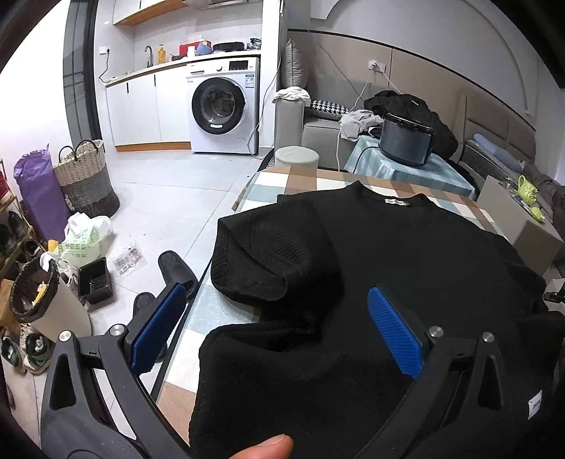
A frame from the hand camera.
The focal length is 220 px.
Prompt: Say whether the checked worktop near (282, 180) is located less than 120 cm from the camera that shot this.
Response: yes

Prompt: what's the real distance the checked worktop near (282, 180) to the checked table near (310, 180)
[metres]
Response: 0.078 m

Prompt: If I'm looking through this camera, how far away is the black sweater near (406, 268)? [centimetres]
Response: 32.4 cm

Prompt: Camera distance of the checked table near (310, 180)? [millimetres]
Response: 579 mm

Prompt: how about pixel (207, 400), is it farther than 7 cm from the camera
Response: yes

